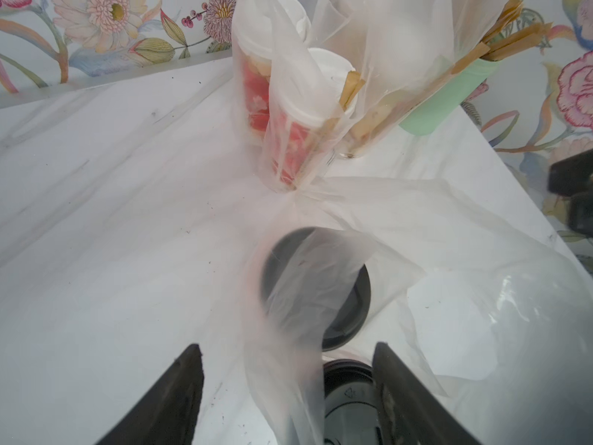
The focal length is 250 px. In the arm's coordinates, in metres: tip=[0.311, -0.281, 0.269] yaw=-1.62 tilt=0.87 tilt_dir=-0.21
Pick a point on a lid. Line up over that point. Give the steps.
Lid: pixel (251, 17)
Spot straight below the gripper: (253, 334)
Offset right in the image ≈ -0.026 m
Offset up in the image ≈ 0.292 m
Image right, in the arm's axes = (cos(yaw), sin(yaw)) = (cos(-1.62), sin(-1.62)) = (-0.049, -0.999)
Image up, in the arm's axes = (-sin(yaw), cos(yaw)) = (0.999, -0.049)
Move = offset right * image right + offset up * image up = -0.026 * (-0.049, -0.999) + 0.292 * (0.999, -0.049) = (0.293, 0.012) m
New position = tip + move = (0.311, -0.281) + (0.293, 0.012) = (0.604, -0.269) m
Length of the move = sqrt(0.293^2 + 0.012^2) = 0.293 m
Lined up before moving (within 0.02 m)? 0.293 >= 0.02, so no
